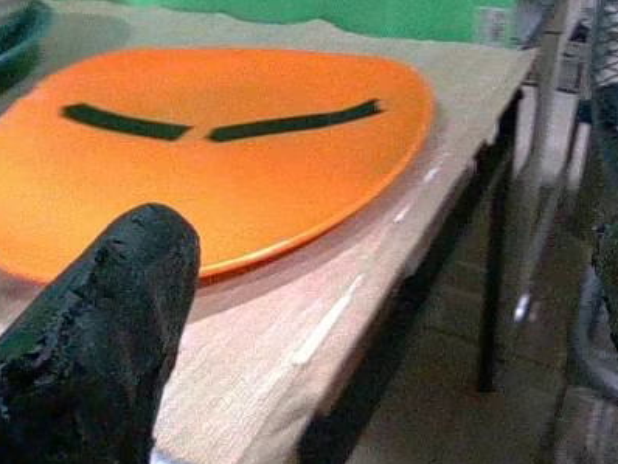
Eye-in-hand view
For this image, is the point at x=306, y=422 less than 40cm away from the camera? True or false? True.
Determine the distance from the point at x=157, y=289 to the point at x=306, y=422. 11.3cm.
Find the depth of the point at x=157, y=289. 8.6cm.
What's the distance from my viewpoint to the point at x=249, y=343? 20.6cm.
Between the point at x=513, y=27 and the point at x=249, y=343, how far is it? 28.3cm.
